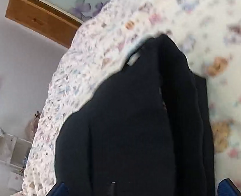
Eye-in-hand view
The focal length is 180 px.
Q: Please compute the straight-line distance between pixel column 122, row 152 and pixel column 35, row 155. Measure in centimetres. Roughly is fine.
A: 75 cm
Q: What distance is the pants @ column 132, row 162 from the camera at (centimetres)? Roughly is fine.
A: It's roughly 14 cm from the lens.
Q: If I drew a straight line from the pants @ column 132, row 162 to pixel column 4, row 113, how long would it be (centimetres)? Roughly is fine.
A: Just about 277 cm.
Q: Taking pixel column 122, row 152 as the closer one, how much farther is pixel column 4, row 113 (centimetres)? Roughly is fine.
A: Roughly 213 cm.
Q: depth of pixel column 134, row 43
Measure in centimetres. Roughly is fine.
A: The camera is 35 cm from pixel column 134, row 43.
